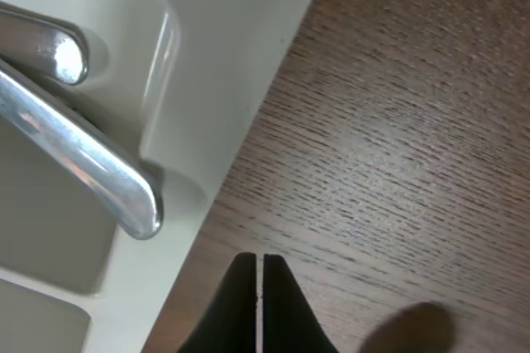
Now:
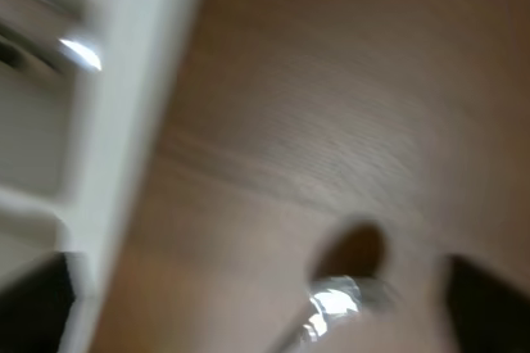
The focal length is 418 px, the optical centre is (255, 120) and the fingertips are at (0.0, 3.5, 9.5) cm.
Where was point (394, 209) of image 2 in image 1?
[480, 303]
